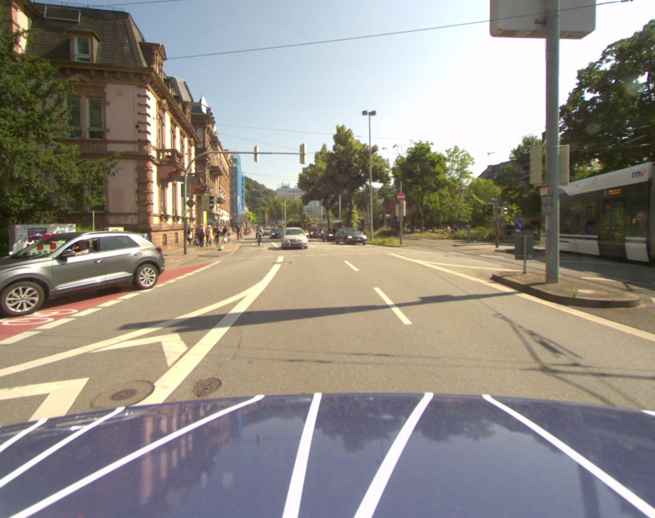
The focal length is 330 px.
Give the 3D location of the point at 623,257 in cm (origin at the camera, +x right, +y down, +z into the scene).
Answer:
(1121, -9, 1284)

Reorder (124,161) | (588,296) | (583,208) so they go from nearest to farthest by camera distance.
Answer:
1. (588,296)
2. (583,208)
3. (124,161)

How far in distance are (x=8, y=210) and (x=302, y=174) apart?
37.3m

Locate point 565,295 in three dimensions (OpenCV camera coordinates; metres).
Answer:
(5.27, 0.77, 7.56)

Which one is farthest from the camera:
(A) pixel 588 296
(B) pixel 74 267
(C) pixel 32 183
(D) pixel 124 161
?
(D) pixel 124 161

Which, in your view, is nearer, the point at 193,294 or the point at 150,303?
the point at 150,303

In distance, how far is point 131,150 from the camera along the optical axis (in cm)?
1719

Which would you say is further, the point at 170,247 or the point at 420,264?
the point at 170,247

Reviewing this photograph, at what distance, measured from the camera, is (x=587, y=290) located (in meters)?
8.99

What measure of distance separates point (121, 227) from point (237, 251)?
7.27 m

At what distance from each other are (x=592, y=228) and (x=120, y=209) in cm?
2533

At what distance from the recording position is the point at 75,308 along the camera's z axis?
7.29 m

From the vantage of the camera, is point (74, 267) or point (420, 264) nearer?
point (74, 267)

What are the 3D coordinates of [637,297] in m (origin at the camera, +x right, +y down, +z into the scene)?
(7.33, 0.87, 8.11)

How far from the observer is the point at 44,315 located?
6.81 meters

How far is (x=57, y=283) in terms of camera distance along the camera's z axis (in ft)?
21.5

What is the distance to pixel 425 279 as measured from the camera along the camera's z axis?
36.1ft

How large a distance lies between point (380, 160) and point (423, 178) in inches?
508

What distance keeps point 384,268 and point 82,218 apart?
1581 cm

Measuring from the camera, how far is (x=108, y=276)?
7.51 m

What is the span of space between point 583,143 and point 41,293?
4616 cm

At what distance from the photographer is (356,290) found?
9258mm

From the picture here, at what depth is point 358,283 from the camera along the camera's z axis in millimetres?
10396
